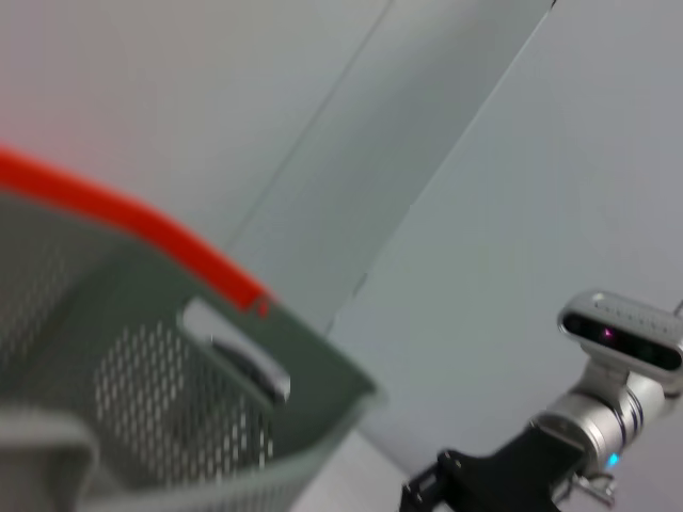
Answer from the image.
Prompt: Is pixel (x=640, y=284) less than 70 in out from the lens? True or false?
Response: True.

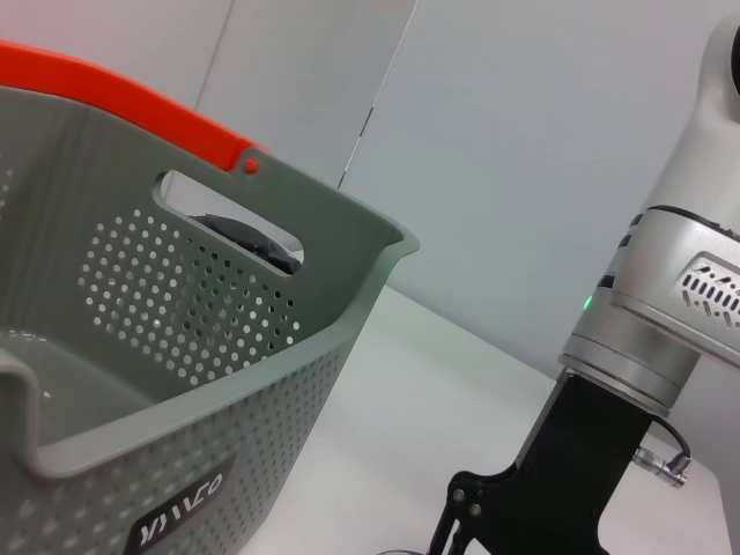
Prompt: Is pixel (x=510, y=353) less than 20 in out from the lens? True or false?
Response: False.

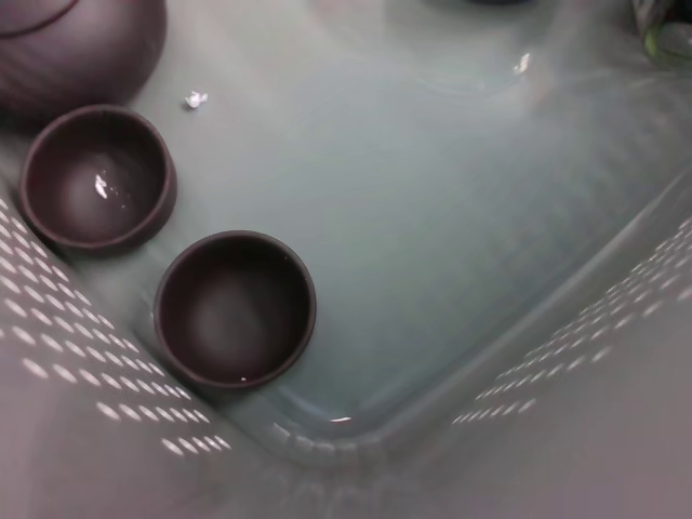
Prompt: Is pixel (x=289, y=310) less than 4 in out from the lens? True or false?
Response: False.

